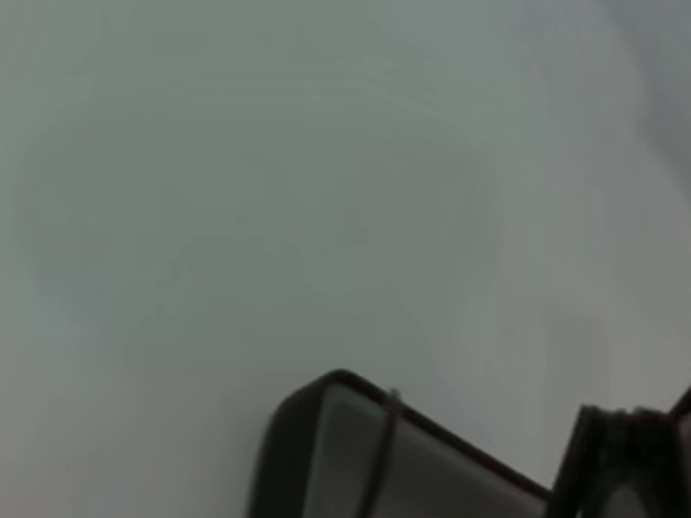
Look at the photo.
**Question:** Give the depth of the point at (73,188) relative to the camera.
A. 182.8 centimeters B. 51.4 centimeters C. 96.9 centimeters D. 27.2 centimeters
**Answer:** D

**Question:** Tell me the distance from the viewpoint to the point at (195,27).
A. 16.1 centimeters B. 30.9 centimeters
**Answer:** B

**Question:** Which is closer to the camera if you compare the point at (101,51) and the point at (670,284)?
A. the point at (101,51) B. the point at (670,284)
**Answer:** A

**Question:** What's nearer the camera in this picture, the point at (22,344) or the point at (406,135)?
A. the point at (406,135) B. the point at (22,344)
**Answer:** B

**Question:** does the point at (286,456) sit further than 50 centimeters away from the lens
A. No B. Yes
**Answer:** A

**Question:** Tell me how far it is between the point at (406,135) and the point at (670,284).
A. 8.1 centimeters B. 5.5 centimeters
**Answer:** A

